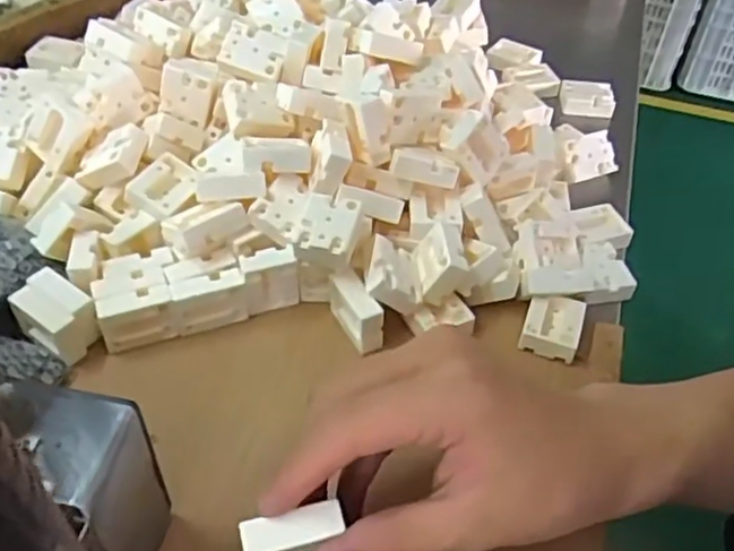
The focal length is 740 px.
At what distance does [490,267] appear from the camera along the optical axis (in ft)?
1.257

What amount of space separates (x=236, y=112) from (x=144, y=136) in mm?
51

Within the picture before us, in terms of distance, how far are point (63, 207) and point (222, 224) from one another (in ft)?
0.262

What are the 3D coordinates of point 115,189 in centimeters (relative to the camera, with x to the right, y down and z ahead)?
(-13.6, -4.7, 40.5)

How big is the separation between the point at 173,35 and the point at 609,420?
0.331 m

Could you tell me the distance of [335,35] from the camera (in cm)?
41.8

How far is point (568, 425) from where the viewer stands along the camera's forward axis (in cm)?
27.2

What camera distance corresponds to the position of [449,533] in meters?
0.251

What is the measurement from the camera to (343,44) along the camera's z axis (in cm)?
41.9

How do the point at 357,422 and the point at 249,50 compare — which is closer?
the point at 357,422

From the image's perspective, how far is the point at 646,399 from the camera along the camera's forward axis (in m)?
0.306

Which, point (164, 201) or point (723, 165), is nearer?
point (164, 201)

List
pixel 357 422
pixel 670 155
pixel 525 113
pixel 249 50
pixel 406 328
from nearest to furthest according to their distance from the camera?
1. pixel 357 422
2. pixel 406 328
3. pixel 249 50
4. pixel 525 113
5. pixel 670 155

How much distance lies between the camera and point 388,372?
257 millimetres

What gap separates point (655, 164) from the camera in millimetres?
1769

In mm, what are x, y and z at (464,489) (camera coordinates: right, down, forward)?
(33, 73, 253)

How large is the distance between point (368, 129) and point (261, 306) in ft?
0.354

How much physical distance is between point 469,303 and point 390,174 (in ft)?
0.264

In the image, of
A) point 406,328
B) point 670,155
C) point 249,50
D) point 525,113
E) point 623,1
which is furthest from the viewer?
point 670,155

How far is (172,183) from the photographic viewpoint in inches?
16.15

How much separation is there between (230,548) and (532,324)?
0.179 metres

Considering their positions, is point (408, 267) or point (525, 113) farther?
point (525, 113)

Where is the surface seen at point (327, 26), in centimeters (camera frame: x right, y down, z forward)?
(-2.2, -13.9, 41.8)
